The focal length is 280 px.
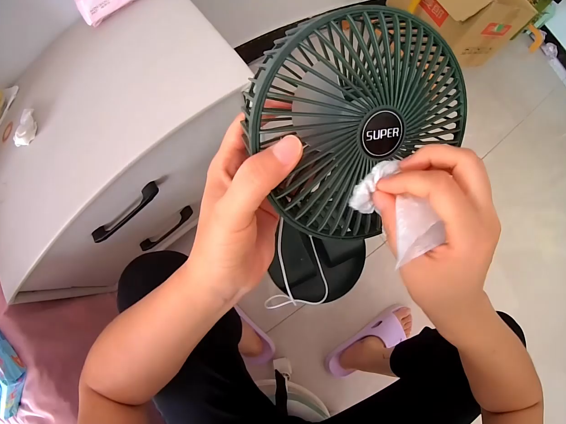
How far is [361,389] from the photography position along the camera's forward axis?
0.590 meters

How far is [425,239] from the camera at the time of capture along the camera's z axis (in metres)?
0.153

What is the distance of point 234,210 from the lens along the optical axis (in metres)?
0.151

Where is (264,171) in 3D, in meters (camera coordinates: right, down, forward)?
(-0.009, -0.020, 0.140)

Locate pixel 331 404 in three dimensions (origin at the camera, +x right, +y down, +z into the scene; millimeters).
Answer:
(109, 497, 589)

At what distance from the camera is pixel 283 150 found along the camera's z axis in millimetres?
142

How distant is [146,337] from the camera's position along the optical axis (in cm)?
18.9

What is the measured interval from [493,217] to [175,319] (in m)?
0.227

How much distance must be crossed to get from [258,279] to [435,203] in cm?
13.2

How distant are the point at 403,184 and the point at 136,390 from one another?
0.944 ft

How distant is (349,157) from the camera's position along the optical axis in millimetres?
168

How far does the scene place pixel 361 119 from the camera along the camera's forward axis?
15.6 cm

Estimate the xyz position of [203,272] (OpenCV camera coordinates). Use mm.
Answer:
(-52, 38, 173)

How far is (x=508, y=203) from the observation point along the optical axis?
167.7cm

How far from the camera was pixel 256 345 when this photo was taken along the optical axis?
0.608 metres
